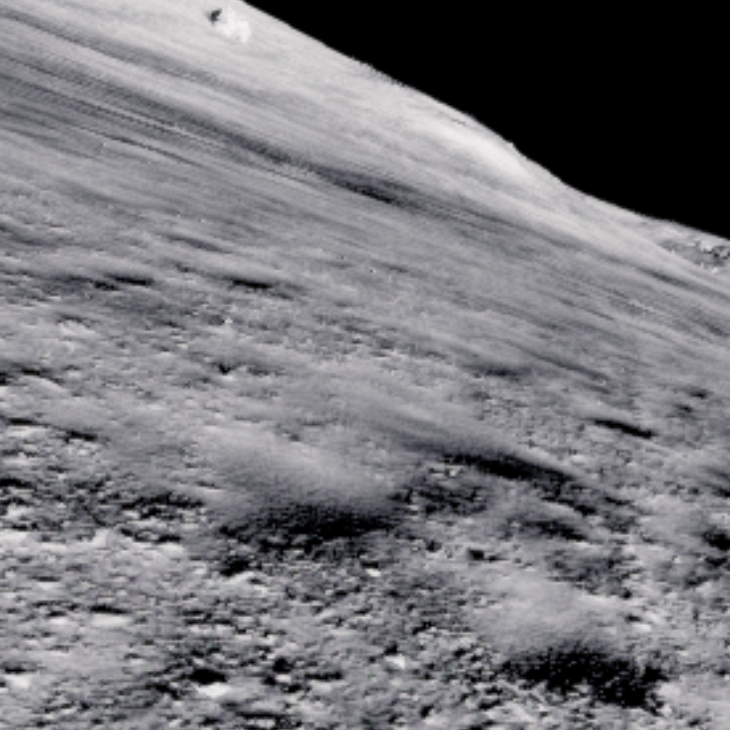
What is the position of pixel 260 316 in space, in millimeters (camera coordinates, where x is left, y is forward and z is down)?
(708, 6182, -359)

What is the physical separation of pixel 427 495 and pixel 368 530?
61 centimetres

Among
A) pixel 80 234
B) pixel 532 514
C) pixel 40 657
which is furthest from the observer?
pixel 80 234

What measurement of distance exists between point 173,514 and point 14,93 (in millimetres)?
13189

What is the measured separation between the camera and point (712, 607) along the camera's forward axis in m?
3.89

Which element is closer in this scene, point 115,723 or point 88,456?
point 115,723

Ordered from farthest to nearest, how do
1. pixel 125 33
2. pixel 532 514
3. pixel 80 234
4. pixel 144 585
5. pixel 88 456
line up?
1. pixel 125 33
2. pixel 80 234
3. pixel 532 514
4. pixel 88 456
5. pixel 144 585

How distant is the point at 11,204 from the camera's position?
678 centimetres

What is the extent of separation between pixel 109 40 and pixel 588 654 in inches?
2105

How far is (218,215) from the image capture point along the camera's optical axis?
9.87 m

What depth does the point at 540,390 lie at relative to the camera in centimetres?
709

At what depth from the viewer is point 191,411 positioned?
13.3 ft

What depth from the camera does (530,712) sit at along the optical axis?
8.66 feet

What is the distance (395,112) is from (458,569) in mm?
76583

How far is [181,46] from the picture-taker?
207ft

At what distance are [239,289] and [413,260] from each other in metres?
6.04

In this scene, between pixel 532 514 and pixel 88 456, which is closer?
pixel 88 456

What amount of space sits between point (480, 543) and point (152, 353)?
205cm

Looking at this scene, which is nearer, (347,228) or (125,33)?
(347,228)

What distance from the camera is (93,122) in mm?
14504

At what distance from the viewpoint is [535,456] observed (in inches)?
206

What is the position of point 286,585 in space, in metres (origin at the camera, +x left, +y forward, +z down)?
(0.24, 2.90, 0.73)

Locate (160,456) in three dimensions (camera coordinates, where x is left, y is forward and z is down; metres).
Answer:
(0.79, 3.51, 0.35)
